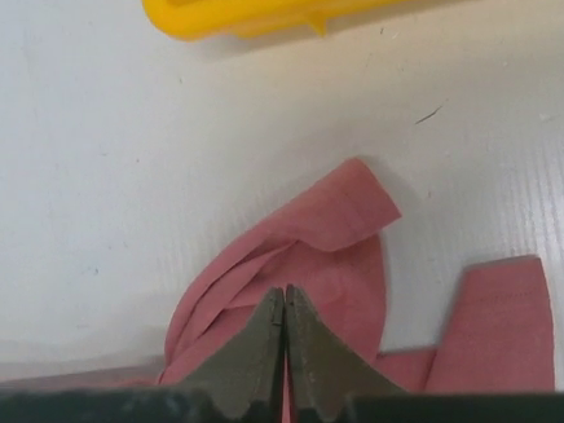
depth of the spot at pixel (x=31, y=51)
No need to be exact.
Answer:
In this image, the depth of the spot at pixel (x=31, y=51) is roughly 32 cm.
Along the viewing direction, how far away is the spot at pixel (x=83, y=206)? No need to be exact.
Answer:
From the viewpoint of this photo, the spot at pixel (x=83, y=206) is 31 cm away.
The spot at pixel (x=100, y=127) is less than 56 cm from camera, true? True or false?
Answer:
True
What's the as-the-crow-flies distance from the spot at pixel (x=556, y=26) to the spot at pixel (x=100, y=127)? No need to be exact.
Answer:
Between the spot at pixel (x=556, y=26) and the spot at pixel (x=100, y=127), the distance is 24 cm.
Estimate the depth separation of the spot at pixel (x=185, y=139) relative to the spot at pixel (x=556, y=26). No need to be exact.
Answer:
The distance from the camera to the spot at pixel (x=185, y=139) minus the distance to the spot at pixel (x=556, y=26) comes out to 7 cm.
